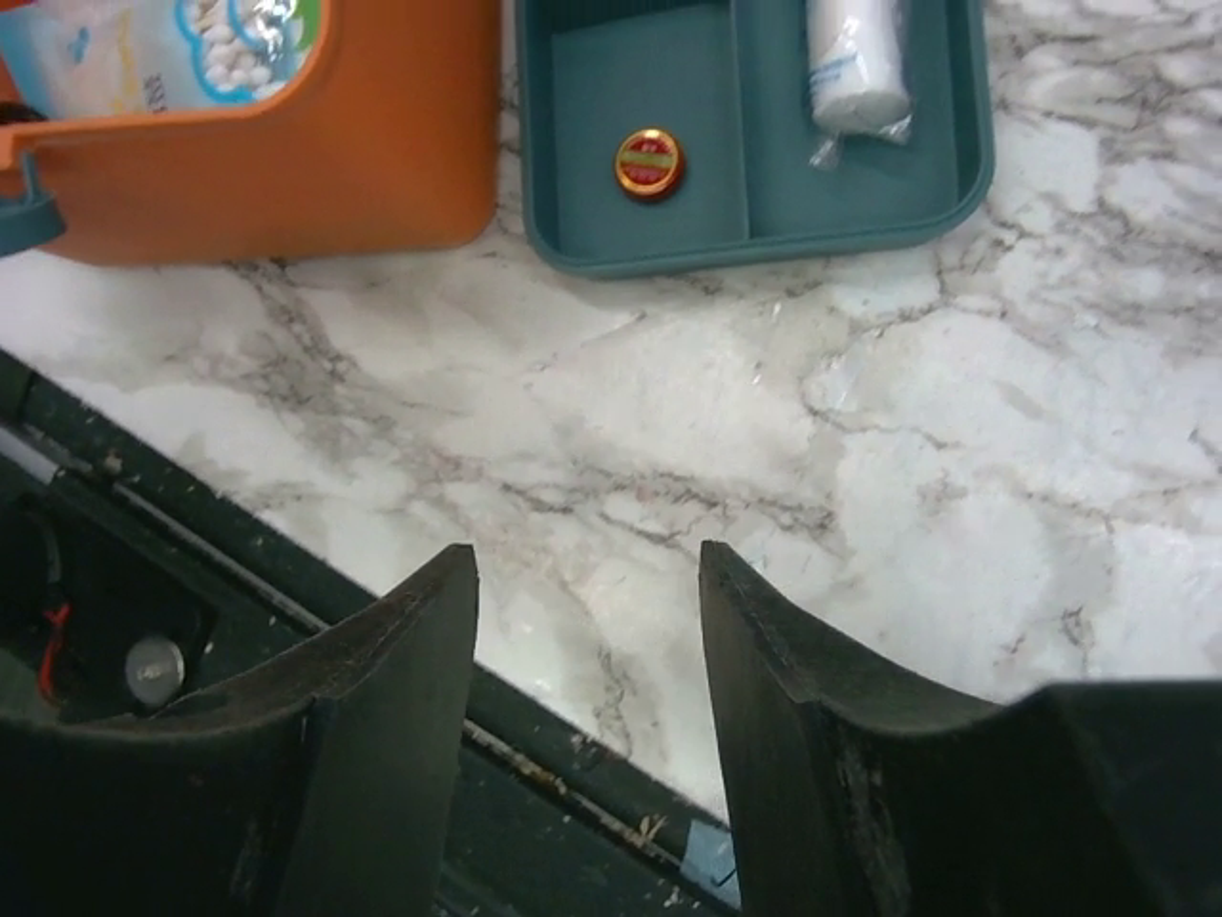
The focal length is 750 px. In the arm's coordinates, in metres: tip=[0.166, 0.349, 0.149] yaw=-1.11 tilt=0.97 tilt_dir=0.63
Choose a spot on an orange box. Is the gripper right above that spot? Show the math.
Orange box: pixel (371, 153)
Where the gripper would land: (685, 543)
Gap right in the picture ≈ -0.077 m
Gap up in the picture ≈ 0.117 m
Picture right, in the arm's axes = (cos(yaw), sin(yaw)) = (cos(-1.11), sin(-1.11)) = (0.445, -0.896)
Picture up, in the arm's axes = (-sin(yaw), cos(yaw)) = (0.896, 0.445)
Move = gap right × picture right + gap up × picture up = -0.077 × (0.445, -0.896) + 0.117 × (0.896, 0.445) = (0.071, 0.121) m
Goal = tip + move = (0.166, 0.349) + (0.071, 0.121) = (0.237, 0.470) m
Distance to move = √(0.071² + 0.121²) = 0.140 m
Lined up (within 0.02 m)? 0.140 ≥ 0.02, so no
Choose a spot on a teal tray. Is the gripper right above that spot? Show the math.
Teal tray: pixel (711, 71)
Where the gripper would land: (685, 543)
Gap right in the picture ≈ 0.014 m
Gap up in the picture ≈ 0.177 m
Picture right, in the arm's axes = (cos(yaw), sin(yaw)) = (cos(-1.11), sin(-1.11)) = (0.445, -0.896)
Picture up, in the arm's axes = (-sin(yaw), cos(yaw)) = (0.896, 0.445)
Move = gap right × picture right + gap up × picture up = 0.014 × (0.445, -0.896) + 0.177 × (0.896, 0.445) = (0.165, 0.066) m
Goal = tip + move = (0.166, 0.349) + (0.165, 0.066) = (0.331, 0.415) m
Distance to move = √(0.165² + 0.066²) = 0.178 m
Lined up (within 0.02 m)? 0.178 ≥ 0.02, so no
